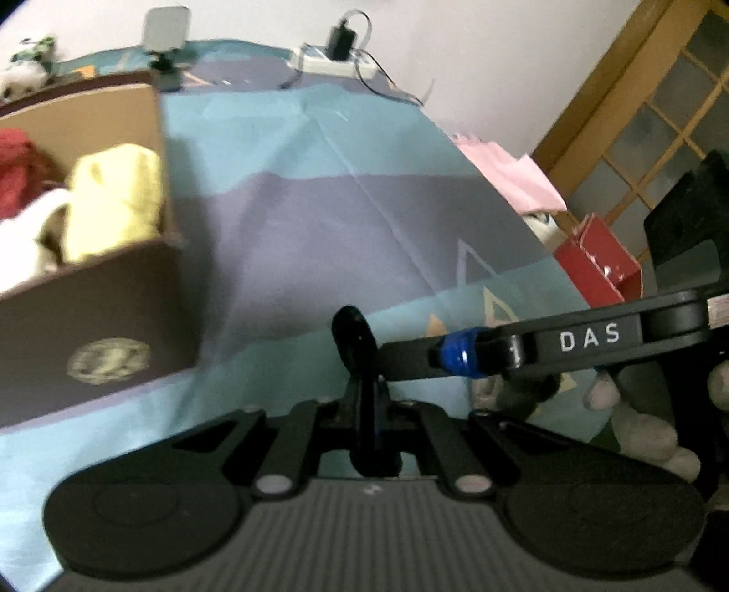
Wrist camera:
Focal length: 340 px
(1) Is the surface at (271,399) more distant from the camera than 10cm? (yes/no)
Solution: Yes
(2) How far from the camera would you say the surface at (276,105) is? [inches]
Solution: 15.5in
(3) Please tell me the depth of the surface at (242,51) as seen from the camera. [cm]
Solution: 47.3cm
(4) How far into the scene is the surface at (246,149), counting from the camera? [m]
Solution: 0.322m
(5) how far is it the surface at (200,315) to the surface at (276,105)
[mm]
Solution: 338mm
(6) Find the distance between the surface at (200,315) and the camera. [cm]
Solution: 20.3cm
